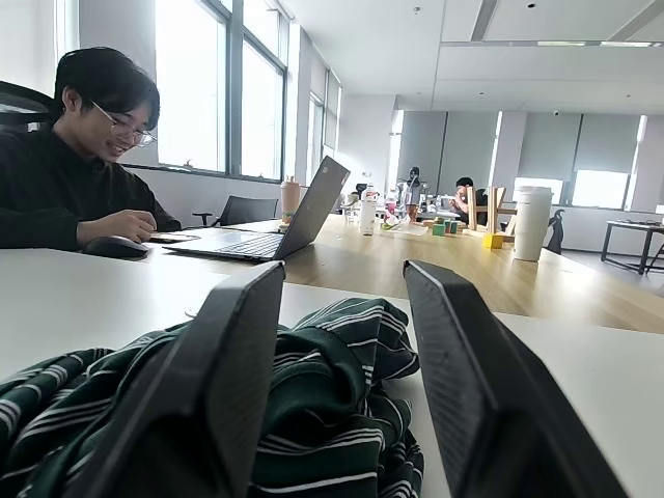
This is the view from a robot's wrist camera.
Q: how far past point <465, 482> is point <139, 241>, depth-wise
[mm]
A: 634 millimeters
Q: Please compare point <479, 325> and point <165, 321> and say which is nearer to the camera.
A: Point <479, 325>
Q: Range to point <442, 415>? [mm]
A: 69 millimeters
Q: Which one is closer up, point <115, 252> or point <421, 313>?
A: Point <421, 313>
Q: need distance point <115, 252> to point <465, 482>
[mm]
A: 696 millimeters
